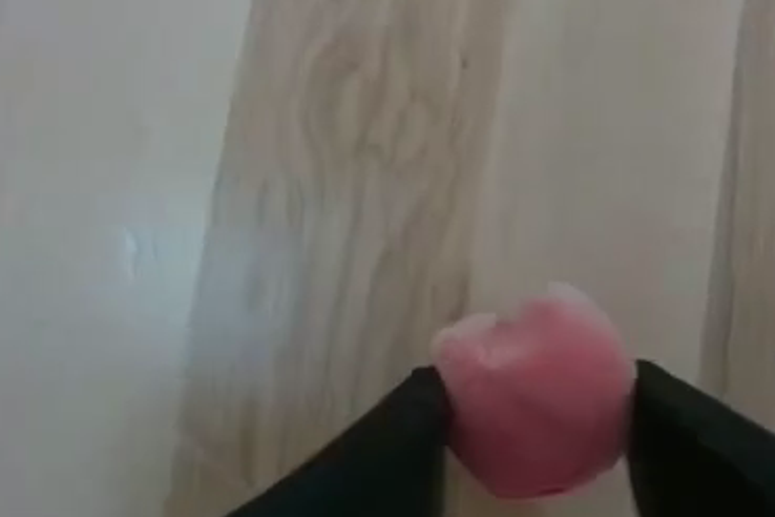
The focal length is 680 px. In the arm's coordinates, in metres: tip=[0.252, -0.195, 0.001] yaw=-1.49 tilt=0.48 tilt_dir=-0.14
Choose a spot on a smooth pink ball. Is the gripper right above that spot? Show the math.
Smooth pink ball: at (534, 364)
Spot straight below the gripper: (532, 394)
Offset right in the picture ≈ -0.003 m
Offset up in the picture ≈ 0.004 m
Picture right, in the arm's axes = (cos(yaw), sin(yaw)) = (cos(-1.49), sin(-1.49)) = (0.081, -0.997)
Picture up, in the arm's axes = (-sin(yaw), cos(yaw)) = (0.997, 0.081)
Move = offset right × picture right + offset up × picture up = -0.003 × (0.081, -0.997) + 0.004 × (0.997, 0.081) = (0.004, 0.003) m
Target = tip + move = (0.252, -0.195) + (0.004, 0.003) = (0.256, -0.192) m
Length of the move = √(0.004² + 0.003²) = 0.005 m
Lined up (within 0.02 m)? 0.005 < 0.02, so yes
